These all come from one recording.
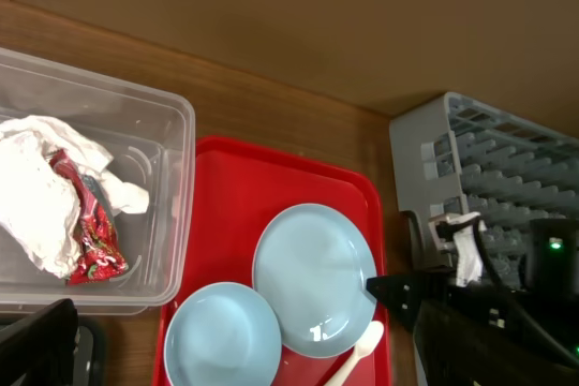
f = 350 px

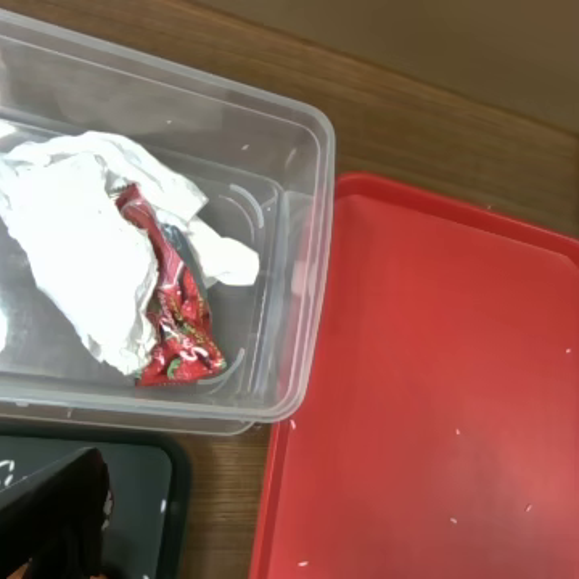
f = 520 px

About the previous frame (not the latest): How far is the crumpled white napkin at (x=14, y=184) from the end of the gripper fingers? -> About 0.281 m straight-line.
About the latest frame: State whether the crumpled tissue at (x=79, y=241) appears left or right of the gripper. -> Looks like left.
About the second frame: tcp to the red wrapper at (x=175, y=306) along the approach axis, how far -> 0.218 m.
